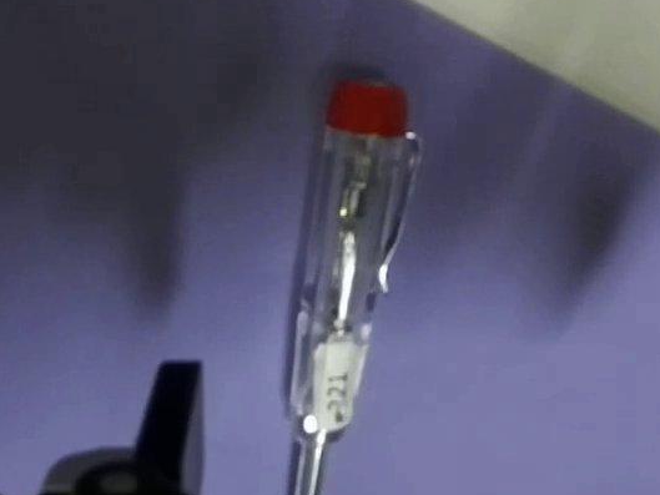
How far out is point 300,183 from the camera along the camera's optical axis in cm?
19.0

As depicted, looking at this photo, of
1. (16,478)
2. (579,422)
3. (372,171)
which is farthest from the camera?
(579,422)

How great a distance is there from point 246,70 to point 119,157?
1.20 inches

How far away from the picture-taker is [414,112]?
19.1cm

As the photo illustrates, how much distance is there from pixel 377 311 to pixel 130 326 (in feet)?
0.176

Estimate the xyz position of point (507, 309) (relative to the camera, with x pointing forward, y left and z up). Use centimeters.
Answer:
(20.7, -3.9, -1.4)

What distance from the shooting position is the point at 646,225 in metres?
0.207

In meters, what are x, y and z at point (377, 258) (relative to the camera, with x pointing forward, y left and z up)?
(0.185, -0.009, -0.002)

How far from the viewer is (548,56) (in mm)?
193

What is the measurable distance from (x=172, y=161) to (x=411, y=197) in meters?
0.049

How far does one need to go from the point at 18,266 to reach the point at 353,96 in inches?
2.97

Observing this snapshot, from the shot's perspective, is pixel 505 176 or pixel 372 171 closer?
pixel 372 171

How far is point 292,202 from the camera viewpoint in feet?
0.625

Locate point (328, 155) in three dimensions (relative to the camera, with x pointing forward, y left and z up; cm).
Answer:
(17.7, 0.0, 1.8)

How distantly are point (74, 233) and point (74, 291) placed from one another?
1.2 cm

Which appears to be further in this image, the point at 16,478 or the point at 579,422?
the point at 579,422

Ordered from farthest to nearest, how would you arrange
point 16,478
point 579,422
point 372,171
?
point 579,422 > point 16,478 > point 372,171

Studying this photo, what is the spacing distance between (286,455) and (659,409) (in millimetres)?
90

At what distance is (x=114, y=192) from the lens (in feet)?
0.600

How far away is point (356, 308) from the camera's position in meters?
0.184

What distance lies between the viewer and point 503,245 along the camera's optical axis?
20.2 centimetres

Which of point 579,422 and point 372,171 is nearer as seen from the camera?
point 372,171

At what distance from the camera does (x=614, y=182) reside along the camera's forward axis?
0.667ft
